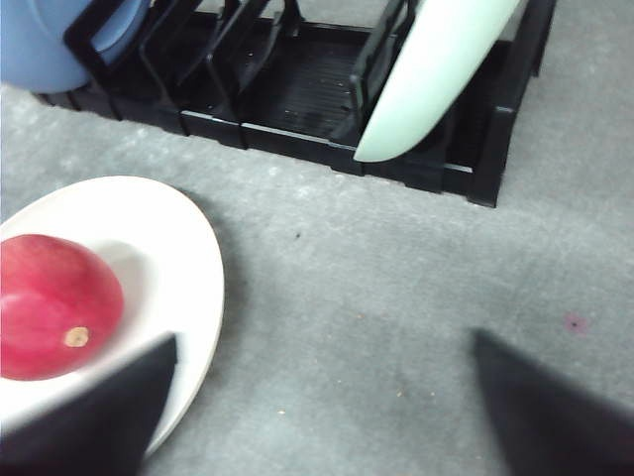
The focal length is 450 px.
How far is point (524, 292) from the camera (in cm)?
23.3
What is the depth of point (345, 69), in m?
0.33
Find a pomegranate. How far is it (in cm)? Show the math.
Pixel: (60, 293)
Opposite edges: (61, 239), (61, 373)
Apparent span = 373 - 239 = 134 px
Physical span: about 7.0 cm
Depth = focal length * physical span / apparent span = 450 * 7.0 / 134 = 23.5 cm
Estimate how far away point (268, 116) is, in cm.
32.3
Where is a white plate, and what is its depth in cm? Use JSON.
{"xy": [452, 35], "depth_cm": 14.5}
